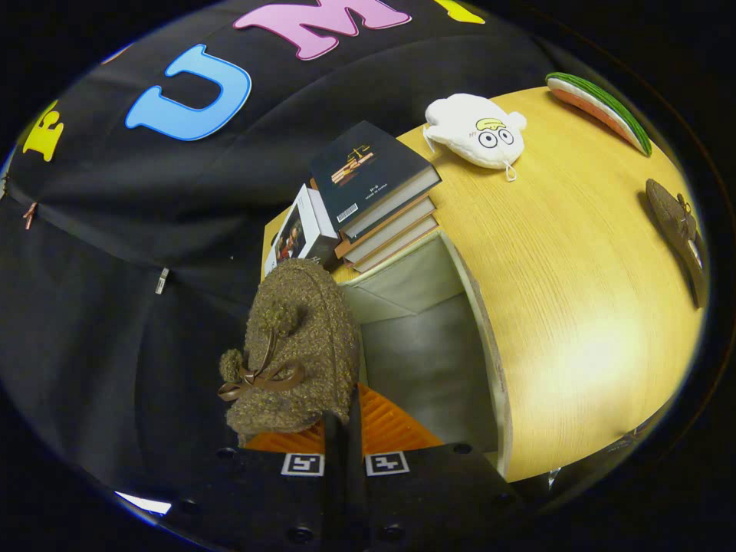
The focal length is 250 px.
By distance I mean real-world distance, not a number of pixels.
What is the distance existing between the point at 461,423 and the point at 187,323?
0.944 m

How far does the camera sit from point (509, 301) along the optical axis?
0.293 metres

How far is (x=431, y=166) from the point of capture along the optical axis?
29.5 cm

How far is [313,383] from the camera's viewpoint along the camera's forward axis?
4.39 inches

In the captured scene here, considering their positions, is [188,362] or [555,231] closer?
[555,231]

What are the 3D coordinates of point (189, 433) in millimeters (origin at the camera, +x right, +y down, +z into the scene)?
(-590, 614, 520)

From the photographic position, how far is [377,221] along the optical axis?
0.345 metres

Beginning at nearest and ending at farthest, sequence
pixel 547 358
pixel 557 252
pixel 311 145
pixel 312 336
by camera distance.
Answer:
1. pixel 312 336
2. pixel 547 358
3. pixel 557 252
4. pixel 311 145

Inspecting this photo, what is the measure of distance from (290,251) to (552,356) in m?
0.464

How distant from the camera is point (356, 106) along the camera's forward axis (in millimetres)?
517

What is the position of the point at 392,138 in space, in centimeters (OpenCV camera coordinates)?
(4.7, -26.3, 36.0)

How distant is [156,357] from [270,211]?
714 mm

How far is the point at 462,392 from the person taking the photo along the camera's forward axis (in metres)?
0.273

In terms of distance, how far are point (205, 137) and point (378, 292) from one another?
2.189 feet

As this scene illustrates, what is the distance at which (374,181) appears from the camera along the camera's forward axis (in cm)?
33.5

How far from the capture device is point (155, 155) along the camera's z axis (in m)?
0.438

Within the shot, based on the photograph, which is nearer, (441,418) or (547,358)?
(547,358)
